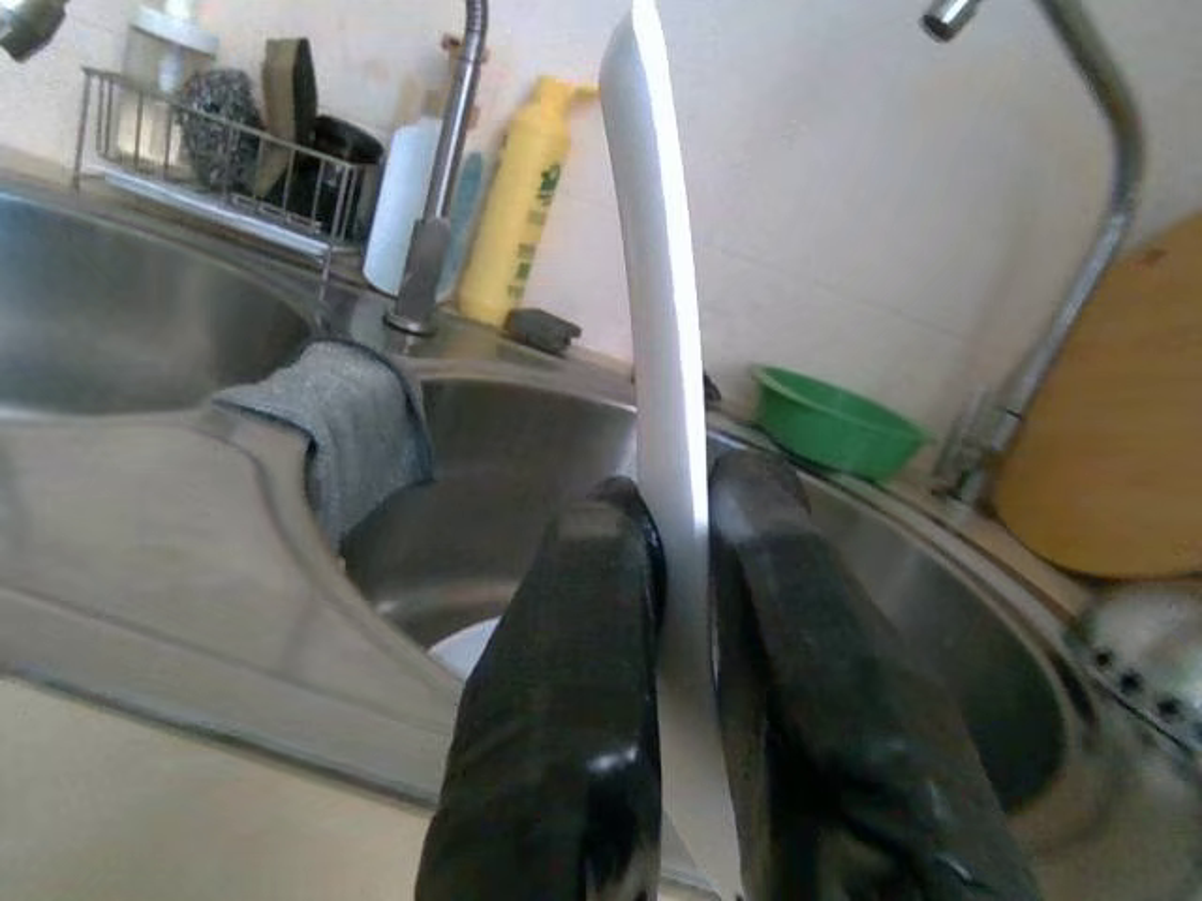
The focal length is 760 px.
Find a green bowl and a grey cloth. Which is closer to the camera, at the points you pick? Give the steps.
Green bowl: pixel (823, 423), depth ≈ 54.7 cm
Grey cloth: pixel (357, 408), depth ≈ 37.2 cm
Comparison: 37.2 < 54.7
Answer: grey cloth
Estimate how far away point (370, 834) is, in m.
0.145
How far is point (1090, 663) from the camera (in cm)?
37.1
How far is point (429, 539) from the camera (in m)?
0.484
